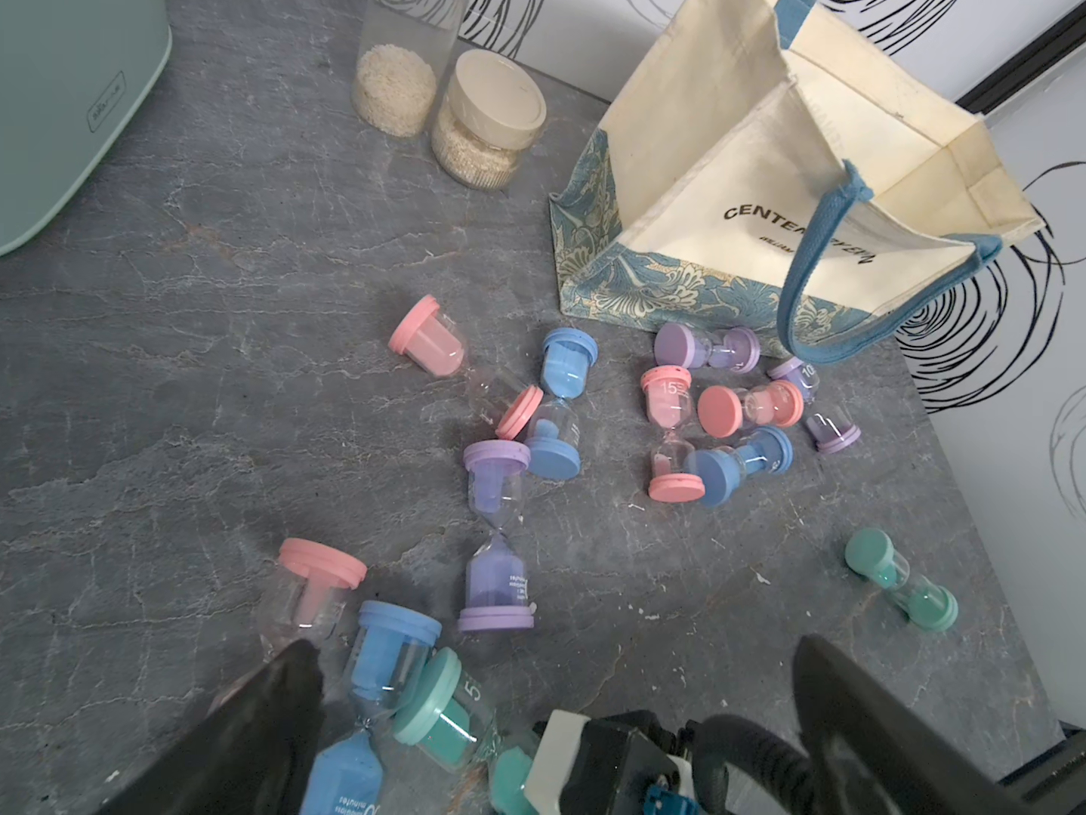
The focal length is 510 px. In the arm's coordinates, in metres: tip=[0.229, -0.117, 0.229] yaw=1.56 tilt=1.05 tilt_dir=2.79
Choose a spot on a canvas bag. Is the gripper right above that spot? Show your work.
Canvas bag: pixel (788, 193)
Going straight down, the gripper lands at: (346, 654)
Error right in the image ≈ 0.212 m
Error up in the image ≈ 0.256 m
Image right, in the arm's axes = (cos(yaw), sin(yaw)) = (cos(1.56), sin(1.56)) = (0.011, 1.000)
Image up, in the arm's axes = (-sin(yaw), cos(yaw)) = (-1.000, 0.011)
Move = error right × image right + error up × image up = 0.212 × (0.011, 1.000) + 0.256 × (-1.000, 0.011) = (-0.254, 0.215) m
Goal = tip + move = (0.229, -0.117) + (-0.254, 0.215) = (-0.025, 0.098) m
Distance to move = √((-0.254)² + 0.215²) = 0.333 m
Lined up (within 0.02 m)? 0.333 ≥ 0.02, so no
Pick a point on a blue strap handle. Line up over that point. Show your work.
Blue strap handle: pixel (849, 193)
Going straight down, the gripper lands at: (346, 654)
Error right in the image ≈ 0.208 m
Error up in the image ≈ 0.222 m
Image right, in the arm's axes = (cos(yaw), sin(yaw)) = (cos(1.56), sin(1.56)) = (0.011, 1.000)
Image up, in the arm's axes = (-sin(yaw), cos(yaw)) = (-1.000, 0.011)
Move = error right × image right + error up × image up = 0.208 × (0.011, 1.000) + 0.222 × (-1.000, 0.011) = (-0.220, 0.210) m
Goal = tip + move = (0.229, -0.117) + (-0.220, 0.210) = (0.009, 0.093) m
Distance to move = √((-0.220)² + 0.210²) = 0.304 m
Already lined up (within 0.02 m)? 0.304 ≥ 0.02, so no
